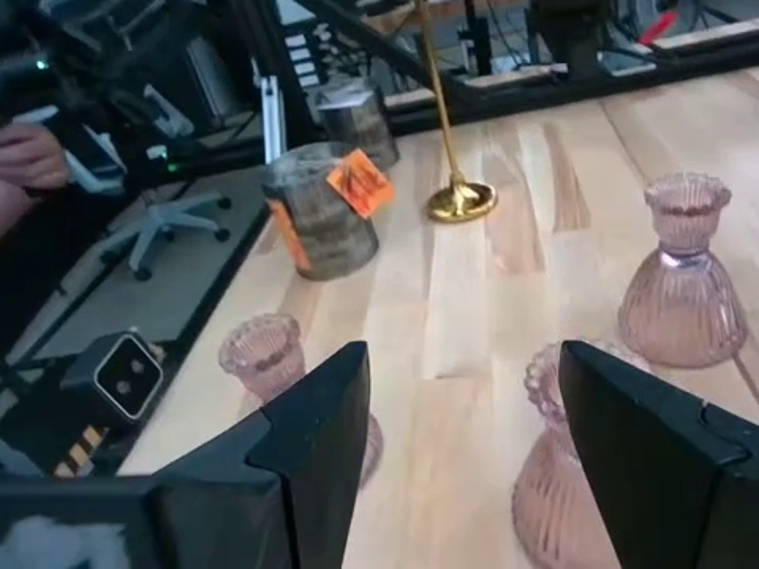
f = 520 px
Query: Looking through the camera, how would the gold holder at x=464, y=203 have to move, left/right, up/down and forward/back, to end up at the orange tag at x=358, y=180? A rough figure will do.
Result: 3 inches left, 0 inches up and 3 inches back.
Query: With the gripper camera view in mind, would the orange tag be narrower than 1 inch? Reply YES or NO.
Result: NO.
